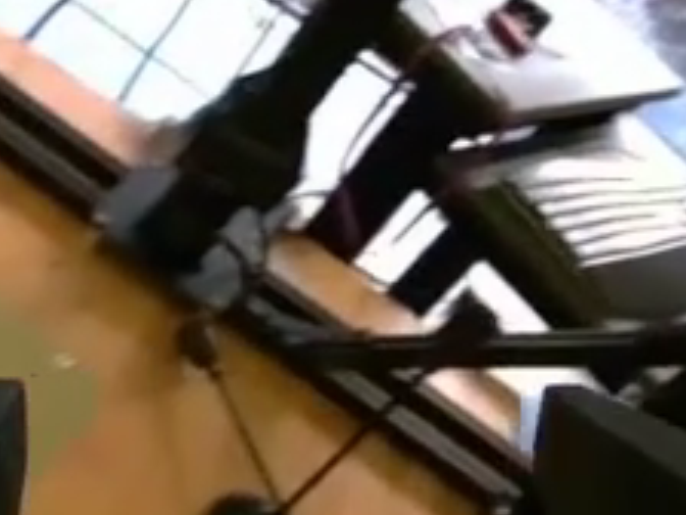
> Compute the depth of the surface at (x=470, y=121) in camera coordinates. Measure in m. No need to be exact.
1.07
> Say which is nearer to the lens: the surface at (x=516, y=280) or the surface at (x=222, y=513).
surface at (x=222, y=513)
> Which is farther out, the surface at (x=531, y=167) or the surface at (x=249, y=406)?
surface at (x=531, y=167)
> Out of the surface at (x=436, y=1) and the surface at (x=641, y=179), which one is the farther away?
surface at (x=641, y=179)
